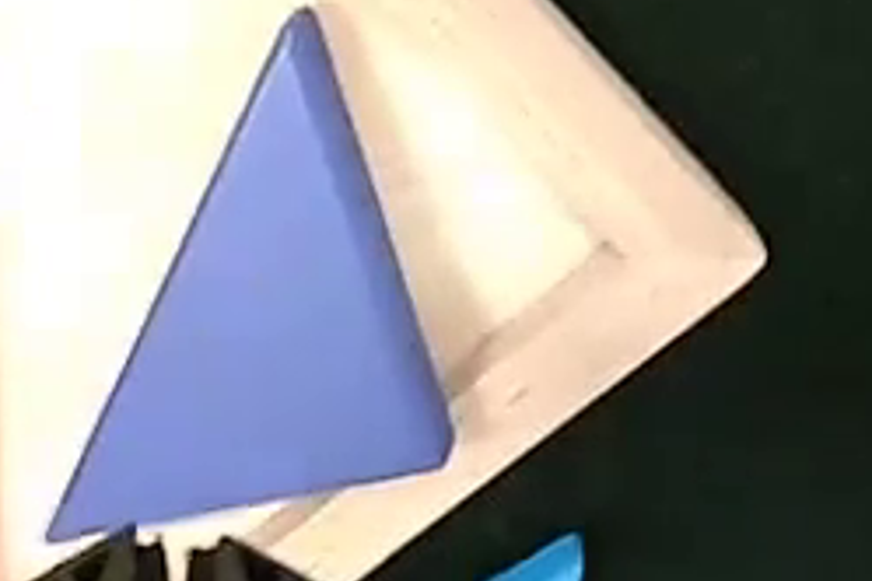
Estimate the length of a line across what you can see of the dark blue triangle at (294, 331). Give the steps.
True span ~ 3.3 cm
Opposite edges: (171, 273), (446, 403)
Apparent span = sqrt((446 - 171)**2 + (403 - 273)**2) = 304 px
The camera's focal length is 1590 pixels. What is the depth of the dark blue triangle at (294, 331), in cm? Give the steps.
Depth = focal length * true span / apparent span = 1590 * 3.3 / 304 = 17.3 cm
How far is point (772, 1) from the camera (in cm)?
15.4
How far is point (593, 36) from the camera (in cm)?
15.6
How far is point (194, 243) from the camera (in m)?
0.162
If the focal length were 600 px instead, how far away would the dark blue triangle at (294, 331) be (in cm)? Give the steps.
Depth = focal length * true span / apparent span = 600 * 3.3 / 304 = 6.5 cm
